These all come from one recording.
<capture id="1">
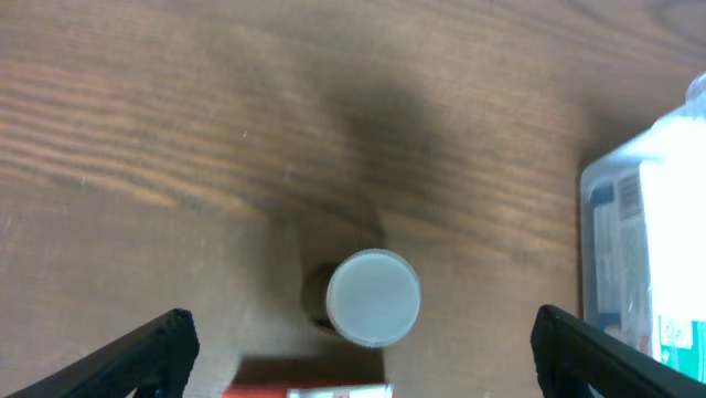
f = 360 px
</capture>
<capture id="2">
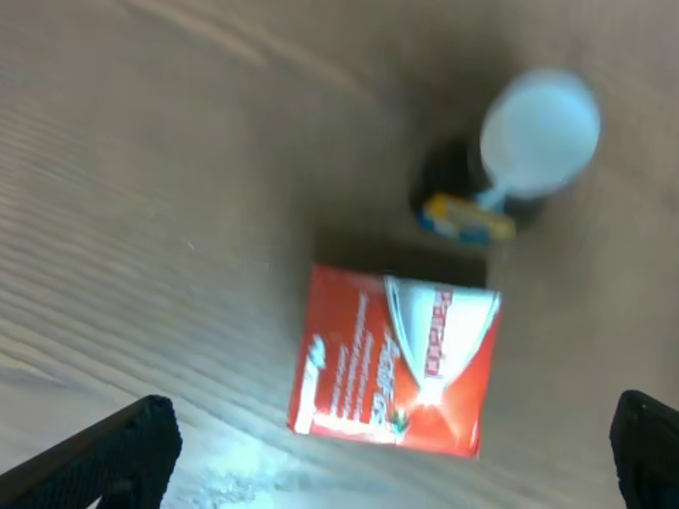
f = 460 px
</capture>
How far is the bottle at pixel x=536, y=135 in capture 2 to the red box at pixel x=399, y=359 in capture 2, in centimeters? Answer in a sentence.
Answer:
Between the bottle at pixel x=536, y=135 in capture 2 and the red box at pixel x=399, y=359 in capture 2, the distance is 10.8 centimetres.
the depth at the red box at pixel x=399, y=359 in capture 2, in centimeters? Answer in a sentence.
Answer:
The image puts the red box at pixel x=399, y=359 in capture 2 at a depth of 19.3 centimetres.
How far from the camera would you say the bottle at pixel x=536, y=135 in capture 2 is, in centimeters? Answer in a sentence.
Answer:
From where the picture was taken, the bottle at pixel x=536, y=135 in capture 2 is about 12.5 centimetres away.
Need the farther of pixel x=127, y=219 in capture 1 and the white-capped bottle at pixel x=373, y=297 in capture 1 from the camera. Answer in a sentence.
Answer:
Out of pixel x=127, y=219 in capture 1 and the white-capped bottle at pixel x=373, y=297 in capture 1, the one further from the camera is pixel x=127, y=219 in capture 1.
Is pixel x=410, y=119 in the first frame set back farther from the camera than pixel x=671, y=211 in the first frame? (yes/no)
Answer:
yes
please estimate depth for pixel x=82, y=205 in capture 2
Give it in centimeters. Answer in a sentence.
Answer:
Measured from the camera, pixel x=82, y=205 in capture 2 is 23.7 centimetres away.
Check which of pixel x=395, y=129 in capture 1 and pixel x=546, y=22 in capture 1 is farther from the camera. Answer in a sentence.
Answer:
Looking at pixel x=395, y=129 in capture 1 and pixel x=546, y=22 in capture 1, the one further back is pixel x=546, y=22 in capture 1.
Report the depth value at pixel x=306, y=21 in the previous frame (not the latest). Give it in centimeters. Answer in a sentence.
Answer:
The range from the camera to pixel x=306, y=21 in the previous frame (not the latest) is 28.1 centimetres.
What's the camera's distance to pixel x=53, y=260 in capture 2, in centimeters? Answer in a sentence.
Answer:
Looking through the camera, pixel x=53, y=260 in capture 2 is about 23.4 centimetres away.
